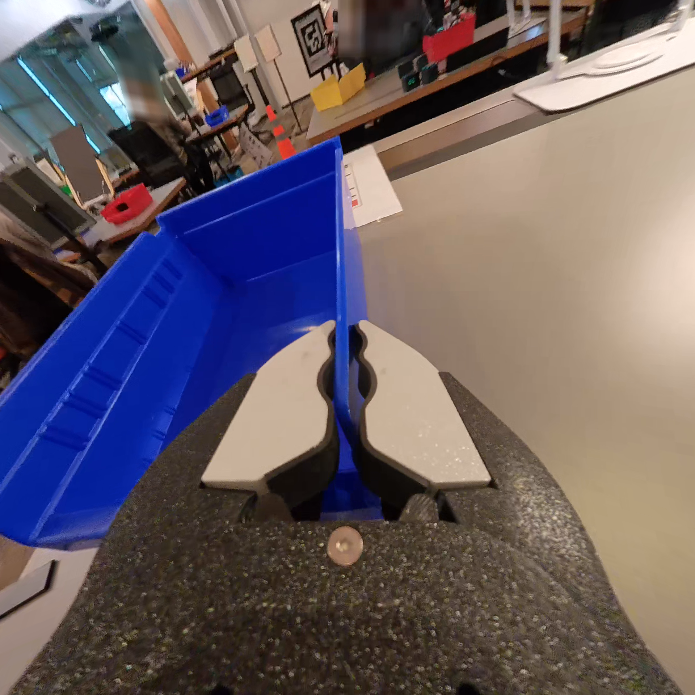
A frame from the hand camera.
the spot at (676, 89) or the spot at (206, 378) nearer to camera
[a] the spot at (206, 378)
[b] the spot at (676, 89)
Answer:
a
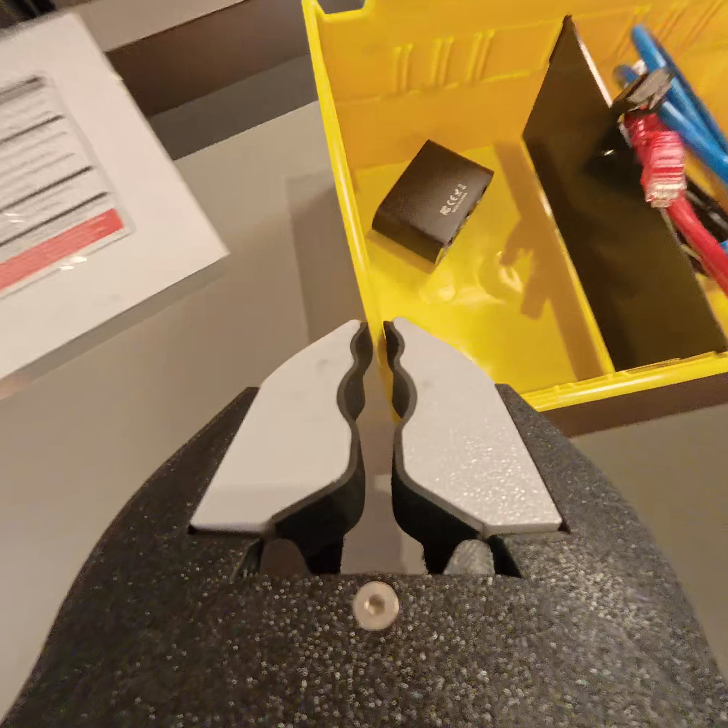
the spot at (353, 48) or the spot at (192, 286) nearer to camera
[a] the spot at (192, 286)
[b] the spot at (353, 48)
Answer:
b
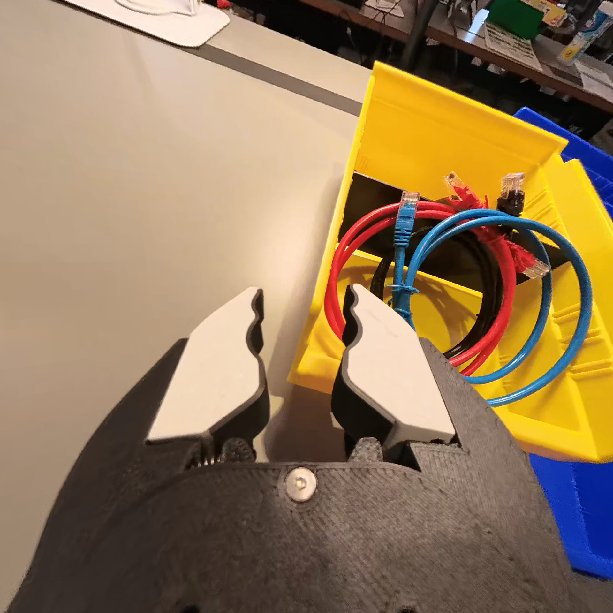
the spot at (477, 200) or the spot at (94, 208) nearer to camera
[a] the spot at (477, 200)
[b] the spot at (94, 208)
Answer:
a
